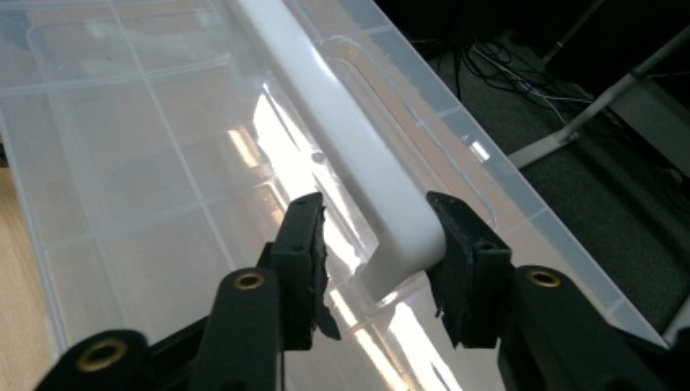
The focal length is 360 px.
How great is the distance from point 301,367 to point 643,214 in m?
1.753

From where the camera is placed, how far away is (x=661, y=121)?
123.9 cm

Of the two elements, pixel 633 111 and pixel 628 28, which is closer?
pixel 633 111

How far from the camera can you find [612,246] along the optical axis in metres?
1.326

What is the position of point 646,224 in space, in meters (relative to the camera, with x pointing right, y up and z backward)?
(1.234, -0.115, -1.431)

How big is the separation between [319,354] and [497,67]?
1.798 m

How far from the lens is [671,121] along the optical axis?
122.0cm

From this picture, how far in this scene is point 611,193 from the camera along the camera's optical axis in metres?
1.477

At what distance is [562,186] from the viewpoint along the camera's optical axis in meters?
1.422

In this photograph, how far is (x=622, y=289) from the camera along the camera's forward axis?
48.66 inches

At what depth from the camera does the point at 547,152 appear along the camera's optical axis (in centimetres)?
145.6

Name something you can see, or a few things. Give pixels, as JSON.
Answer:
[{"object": "handle", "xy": [350, 147]}]

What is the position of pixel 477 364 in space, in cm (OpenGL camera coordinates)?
(10.8, -13.6, -28.4)

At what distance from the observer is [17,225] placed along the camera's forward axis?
0.851ft

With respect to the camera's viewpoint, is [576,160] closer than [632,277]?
No

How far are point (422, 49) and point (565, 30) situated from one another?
74.0cm

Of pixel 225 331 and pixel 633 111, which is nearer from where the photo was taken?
pixel 225 331

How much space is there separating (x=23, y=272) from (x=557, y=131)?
181.8 cm
